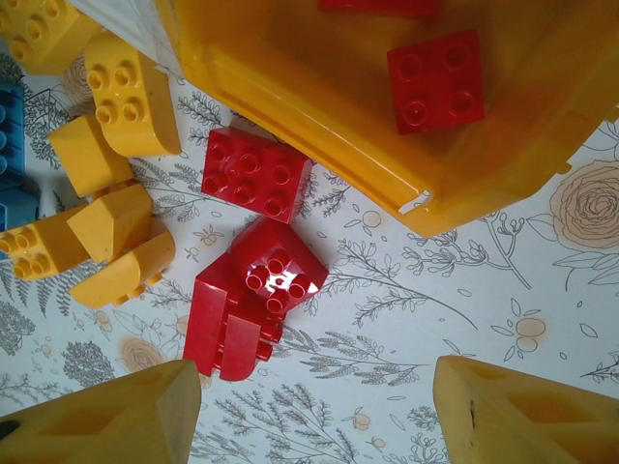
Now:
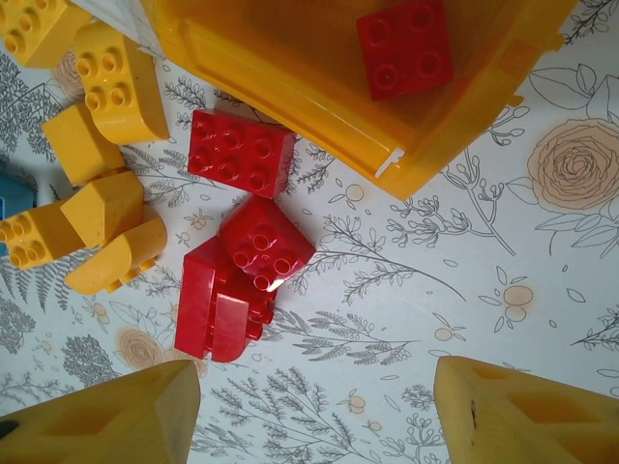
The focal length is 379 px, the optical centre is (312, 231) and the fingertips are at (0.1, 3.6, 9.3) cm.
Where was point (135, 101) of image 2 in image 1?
[148, 116]
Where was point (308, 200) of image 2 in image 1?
[323, 223]
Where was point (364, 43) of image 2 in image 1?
[394, 78]
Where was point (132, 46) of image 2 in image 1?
[149, 64]
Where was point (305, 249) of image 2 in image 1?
[318, 273]
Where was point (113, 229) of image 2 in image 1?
[121, 244]
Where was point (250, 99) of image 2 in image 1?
[271, 127]
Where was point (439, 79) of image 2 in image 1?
[470, 119]
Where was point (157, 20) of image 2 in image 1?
[181, 47]
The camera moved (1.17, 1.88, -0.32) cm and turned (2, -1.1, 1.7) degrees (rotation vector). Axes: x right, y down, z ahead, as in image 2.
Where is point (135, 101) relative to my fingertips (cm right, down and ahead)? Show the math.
Same point in image 1: (148, 116)
Lens distortion: small
Without the rotation = (148, 116) rotated by (-2, 1.1, -1.7) degrees = (155, 136)
Disparity in y = 136 - 101 = 35 px
Pixels from centre = 136 - 231 = -95 px
Depth = (focal length * move down - pixels from centre * move ahead) / disparity = (379 * 1.88 - (-95) * (-0.32)) / 35 = (712.52 - 30.4) / 35 = 682.12 / 35 = 19.5 cm
Right of the camera = (x - centre x) * depth / focal length = (135 - 312) * 19.5 / 379 = -9.1 cm
Down from the camera = (y - centre y) * depth / focal length = (101 - 231) * 19.5 / 379 = -6.7 cm
Offset = (right, down, depth) - fingertips = (-9.1, -6.7, 19.5) - (0.1, 3.6, 9.3) = (-9.2, -10.3, 10.2) cm
Between the fingers? no
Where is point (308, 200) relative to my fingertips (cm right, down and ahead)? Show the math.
Same point in image 1: (323, 223)
Lens distortion: small
Without the rotation = (323, 223) rotated by (-2, 1.1, -1.7) degrees = (330, 236)
Disparity in y = 236 - 200 = 36 px
Pixels from centre = 236 - 231 = 5 px
Depth = (focal length * move down - pixels from centre * move ahead) / disparity = (379 * 1.88 - 5 * (-0.32)) / 36 = (712.52 - (-1.6)) / 36 = 714.12 / 36 = 19.8 cm
Right of the camera = (x - centre x) * depth / focal length = (308 - 312) * 19.8 / 379 = -0.2 cm
Down from the camera = (y - centre y) * depth / focal length = (200 - 231) * 19.8 / 379 = -1.6 cm
Offset = (right, down, depth) - fingertips = (-0.2, -1.6, 19.8) - (0.1, 3.6, 9.3) = (-0.3, -5.2, 10.5) cm
Between the fingers? no
